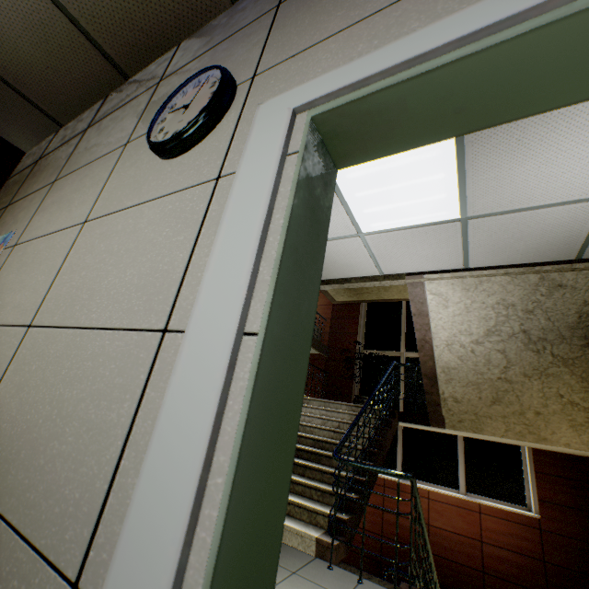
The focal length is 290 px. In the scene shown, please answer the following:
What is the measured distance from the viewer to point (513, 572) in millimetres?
5699

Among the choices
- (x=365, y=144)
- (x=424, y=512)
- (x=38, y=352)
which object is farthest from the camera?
(x=424, y=512)

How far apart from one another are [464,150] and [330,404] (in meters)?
5.41

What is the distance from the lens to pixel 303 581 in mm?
2596

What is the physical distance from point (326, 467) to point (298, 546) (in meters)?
1.24

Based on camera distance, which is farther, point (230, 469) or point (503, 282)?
point (503, 282)

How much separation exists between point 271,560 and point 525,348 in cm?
443

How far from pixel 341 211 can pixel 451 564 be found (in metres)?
7.74

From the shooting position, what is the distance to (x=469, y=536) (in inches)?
244

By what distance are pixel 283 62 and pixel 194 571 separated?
4.45 ft

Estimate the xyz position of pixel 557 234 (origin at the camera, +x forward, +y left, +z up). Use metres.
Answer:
(2.77, -2.47, 0.57)

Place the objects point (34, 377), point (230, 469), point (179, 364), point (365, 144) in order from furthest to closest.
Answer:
point (34, 377) → point (365, 144) → point (179, 364) → point (230, 469)

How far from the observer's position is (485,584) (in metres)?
5.81

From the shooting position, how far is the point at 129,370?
0.73m

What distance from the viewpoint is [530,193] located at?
7.88 ft

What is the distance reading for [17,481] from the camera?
2.48ft

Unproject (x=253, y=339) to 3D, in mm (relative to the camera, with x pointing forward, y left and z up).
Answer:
(578, 80, -88)

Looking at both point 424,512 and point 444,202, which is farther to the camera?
point 424,512

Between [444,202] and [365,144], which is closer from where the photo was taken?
[365,144]

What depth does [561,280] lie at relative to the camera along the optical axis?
3.20 meters

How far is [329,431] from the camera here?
17.3 ft

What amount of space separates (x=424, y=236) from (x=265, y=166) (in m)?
2.81

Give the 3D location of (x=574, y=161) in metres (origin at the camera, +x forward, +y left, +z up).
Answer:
(2.09, -1.98, 0.94)
